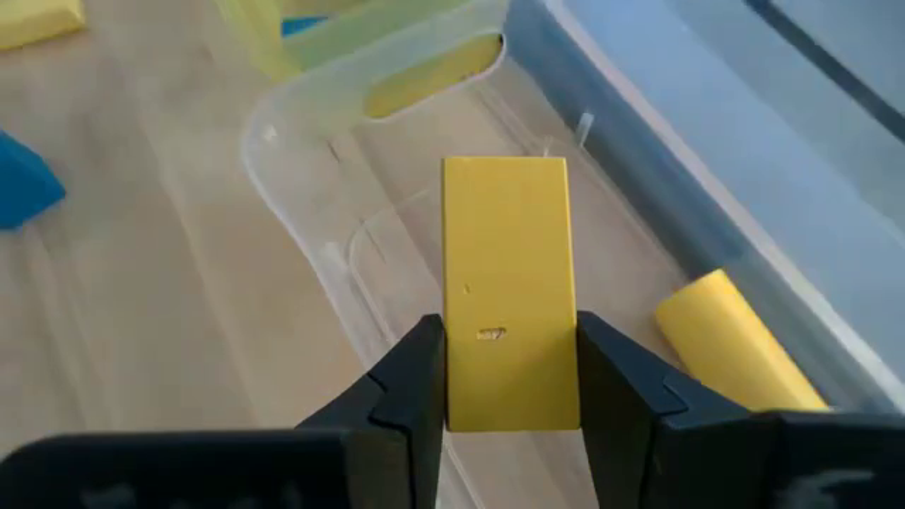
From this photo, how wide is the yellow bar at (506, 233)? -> Looks like 2.8 centimeters.
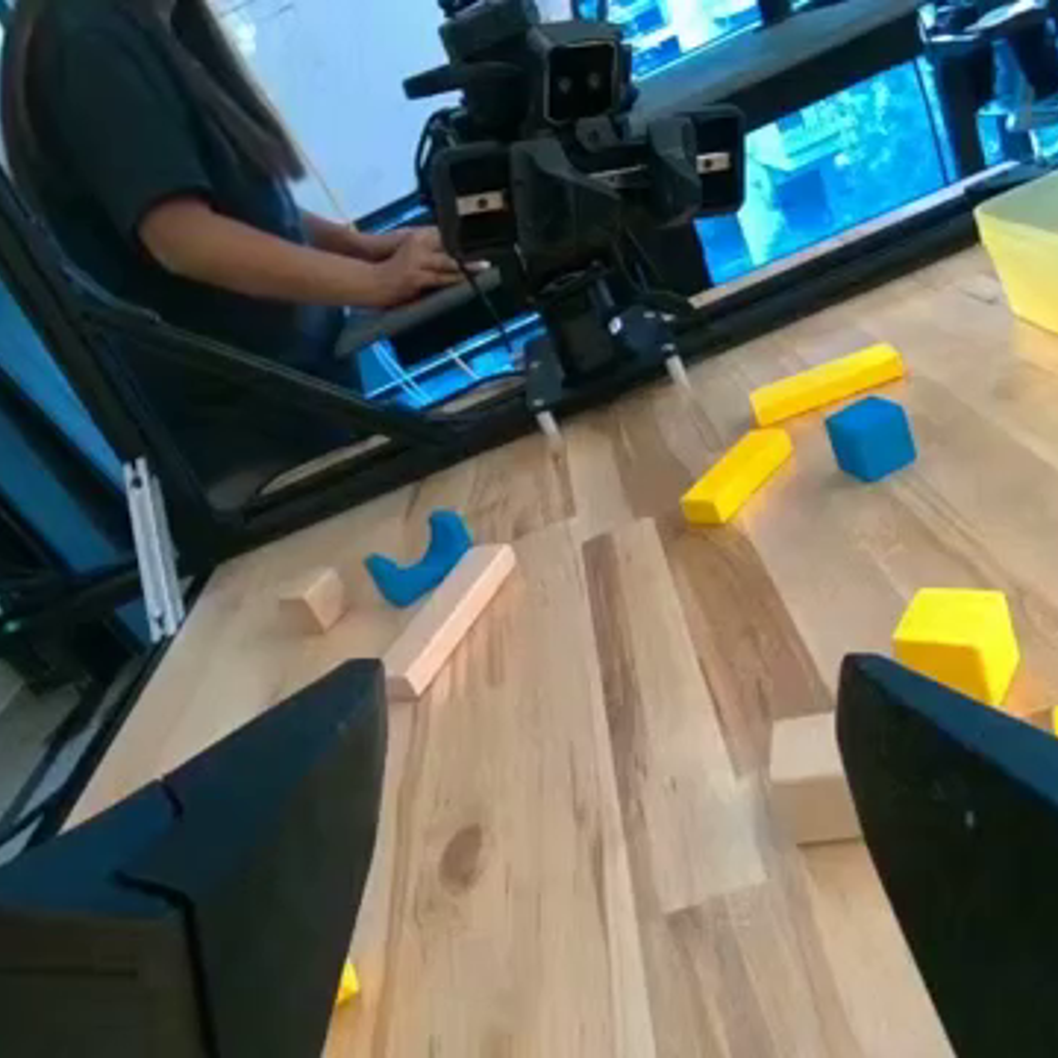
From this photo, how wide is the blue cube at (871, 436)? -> Looks like 3.8 centimeters.
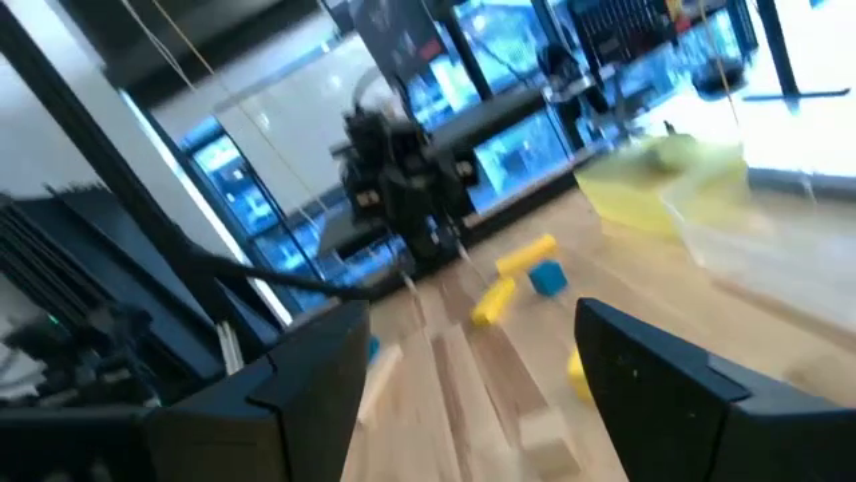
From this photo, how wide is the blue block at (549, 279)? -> Looks like 3.7 centimeters.
